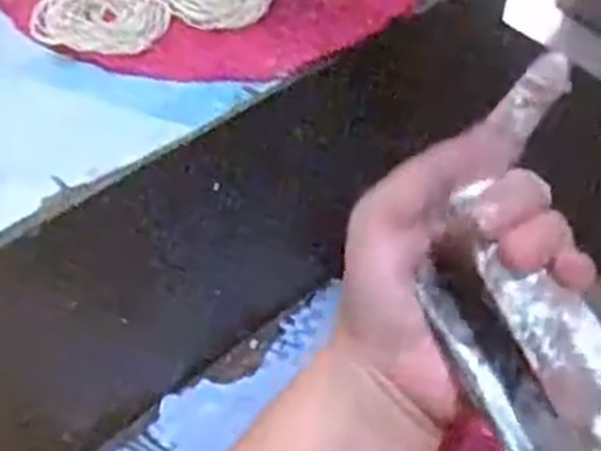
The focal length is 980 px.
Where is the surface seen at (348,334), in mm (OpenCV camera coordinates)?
(17, 39, 355)

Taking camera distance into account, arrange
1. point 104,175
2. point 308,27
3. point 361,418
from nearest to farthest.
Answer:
point 361,418, point 104,175, point 308,27

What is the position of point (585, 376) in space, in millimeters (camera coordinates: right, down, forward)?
(89, 47, 303)

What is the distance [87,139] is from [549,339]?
32.1cm

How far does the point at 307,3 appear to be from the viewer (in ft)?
2.12

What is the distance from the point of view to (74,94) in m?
0.57

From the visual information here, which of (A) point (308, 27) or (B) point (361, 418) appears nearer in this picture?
(B) point (361, 418)

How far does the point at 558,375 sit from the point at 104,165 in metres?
0.31

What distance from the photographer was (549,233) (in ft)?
1.06

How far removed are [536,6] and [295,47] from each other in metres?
0.42

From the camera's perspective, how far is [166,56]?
0.61 meters

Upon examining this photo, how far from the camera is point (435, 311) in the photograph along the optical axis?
35.3 cm

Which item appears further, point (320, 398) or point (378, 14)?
point (378, 14)

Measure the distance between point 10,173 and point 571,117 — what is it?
1.360 feet

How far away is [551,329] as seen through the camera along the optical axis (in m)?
0.31

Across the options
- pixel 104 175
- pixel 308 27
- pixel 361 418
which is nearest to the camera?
pixel 361 418

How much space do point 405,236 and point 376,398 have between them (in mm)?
59

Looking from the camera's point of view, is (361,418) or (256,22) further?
(256,22)

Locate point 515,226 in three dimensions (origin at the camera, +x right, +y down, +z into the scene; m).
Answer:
(0.071, 0.000, 0.321)

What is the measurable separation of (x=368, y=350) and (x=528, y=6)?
0.68 meters

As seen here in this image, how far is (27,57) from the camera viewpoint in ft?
1.94

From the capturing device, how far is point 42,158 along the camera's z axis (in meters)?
0.54

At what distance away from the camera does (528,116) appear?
0.36 m
